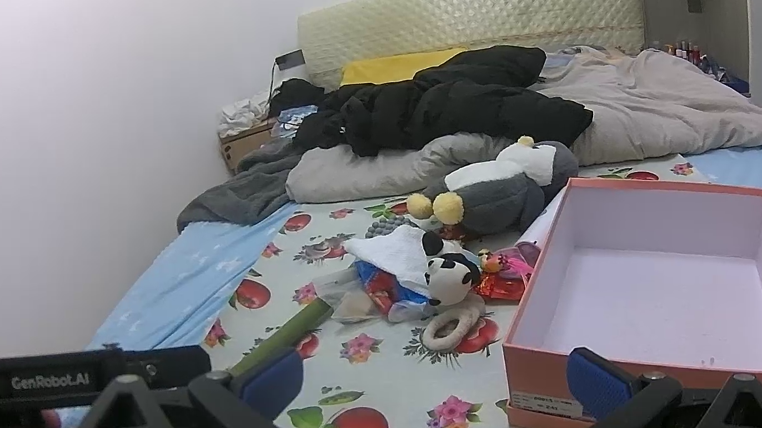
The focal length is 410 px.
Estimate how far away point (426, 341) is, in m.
0.522
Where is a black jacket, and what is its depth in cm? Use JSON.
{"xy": [476, 93], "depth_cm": 84.7}
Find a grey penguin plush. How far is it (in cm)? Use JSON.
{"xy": [504, 194], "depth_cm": 64.5}
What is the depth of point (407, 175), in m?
0.902
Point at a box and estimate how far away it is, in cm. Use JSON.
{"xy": [689, 281], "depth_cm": 50.0}
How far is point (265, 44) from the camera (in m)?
2.022
